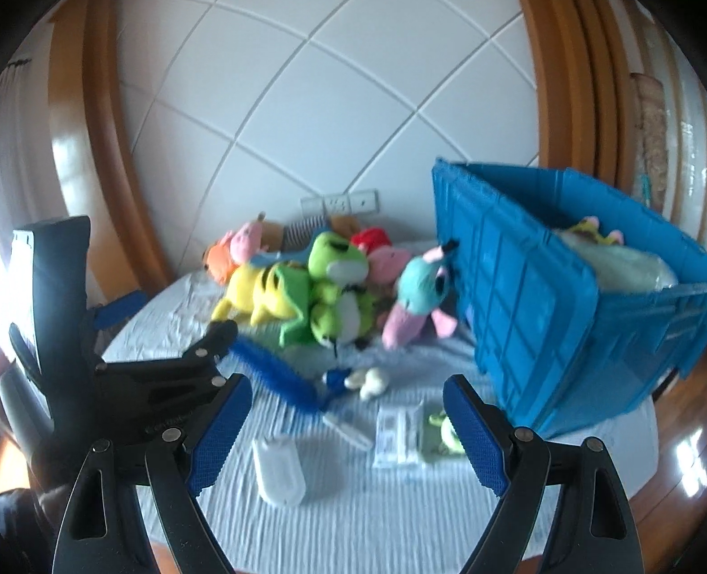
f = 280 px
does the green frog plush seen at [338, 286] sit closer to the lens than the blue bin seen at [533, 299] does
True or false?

False.

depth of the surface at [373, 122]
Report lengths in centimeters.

75.5

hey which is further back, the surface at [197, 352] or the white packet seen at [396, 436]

white packet seen at [396, 436]

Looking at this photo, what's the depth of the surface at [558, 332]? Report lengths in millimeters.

167

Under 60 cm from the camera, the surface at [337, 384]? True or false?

True.

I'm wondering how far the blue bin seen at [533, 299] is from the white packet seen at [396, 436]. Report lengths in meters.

0.270

